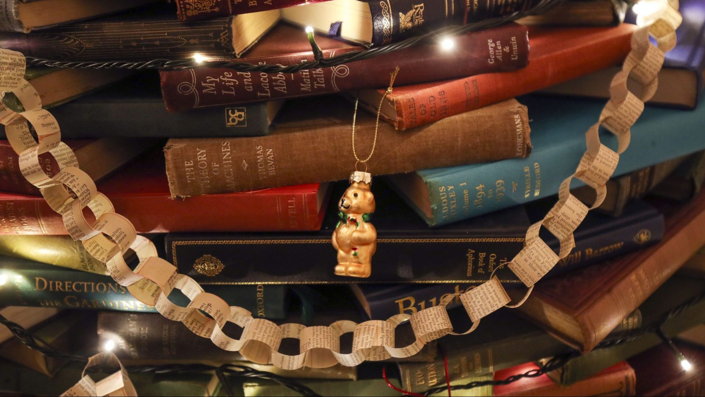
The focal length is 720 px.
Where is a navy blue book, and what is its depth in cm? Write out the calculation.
Location: (586, 253)
Endpoints: (364, 308), (662, 217)
Size in the image = √((662 - 364)² + (308 - 217)²) = 312 px
Physical size ≈ 20.4 cm
Distance from the camera = focal length × physical size / size in the image = 720 × 20.4 / 312 = 47.1 cm
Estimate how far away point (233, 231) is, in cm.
43.5
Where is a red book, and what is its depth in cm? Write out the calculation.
Location: (345, 74)
Endpoints: (162, 88), (526, 46)
Size in the image = √((526 - 162)² + (88 - 46)²) = 366 px
Physical size ≈ 21.1 cm
Distance from the camera = focal length × physical size / size in the image = 720 × 21.1 / 366 = 41.5 cm
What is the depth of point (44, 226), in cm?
43.6
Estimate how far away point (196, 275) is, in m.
0.440
